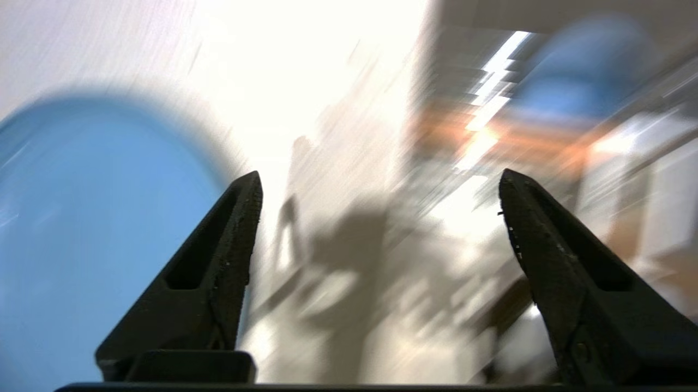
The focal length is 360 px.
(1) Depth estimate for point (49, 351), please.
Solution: Close to 23.9 cm.
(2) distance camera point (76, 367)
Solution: Roughly 23.5 cm.
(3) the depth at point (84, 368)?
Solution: Maybe 23.3 cm.
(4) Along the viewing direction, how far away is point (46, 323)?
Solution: Estimated at 24.3 cm.
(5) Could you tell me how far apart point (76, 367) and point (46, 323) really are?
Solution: Just about 3.8 cm.
